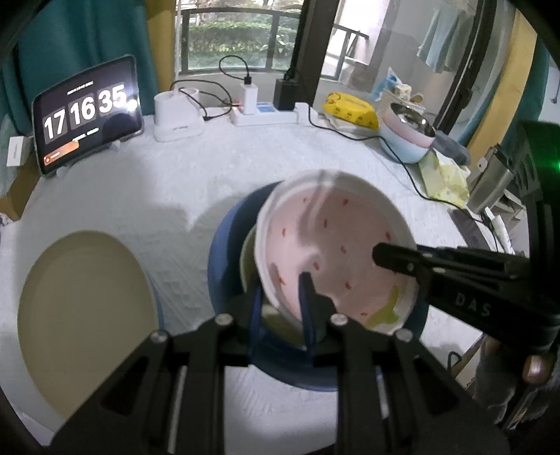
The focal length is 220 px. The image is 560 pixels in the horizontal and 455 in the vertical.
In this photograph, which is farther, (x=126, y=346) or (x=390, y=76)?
(x=390, y=76)

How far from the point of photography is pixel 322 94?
62.8cm

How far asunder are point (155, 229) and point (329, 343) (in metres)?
0.227

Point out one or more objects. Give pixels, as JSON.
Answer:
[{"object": "beige plate", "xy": [84, 315]}, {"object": "yellow-green dish", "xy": [249, 259]}]

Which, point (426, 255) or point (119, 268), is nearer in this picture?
point (426, 255)

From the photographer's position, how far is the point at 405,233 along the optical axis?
0.469 ft

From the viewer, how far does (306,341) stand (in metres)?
0.078

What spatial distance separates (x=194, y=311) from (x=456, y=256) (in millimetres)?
231

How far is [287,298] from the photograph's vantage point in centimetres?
14.0

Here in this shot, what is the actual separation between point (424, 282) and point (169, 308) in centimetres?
20.4

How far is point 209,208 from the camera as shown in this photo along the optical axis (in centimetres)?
25.5

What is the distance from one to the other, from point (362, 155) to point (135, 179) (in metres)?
0.408

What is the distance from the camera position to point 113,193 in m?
0.242

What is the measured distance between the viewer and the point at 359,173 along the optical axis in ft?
1.154

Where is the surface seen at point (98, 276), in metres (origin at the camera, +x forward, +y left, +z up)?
(0.163, 0.190, -0.053)

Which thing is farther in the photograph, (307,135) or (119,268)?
(307,135)

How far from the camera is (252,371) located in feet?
0.503

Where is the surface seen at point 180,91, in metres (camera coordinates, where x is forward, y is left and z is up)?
(0.321, 0.188, 0.258)
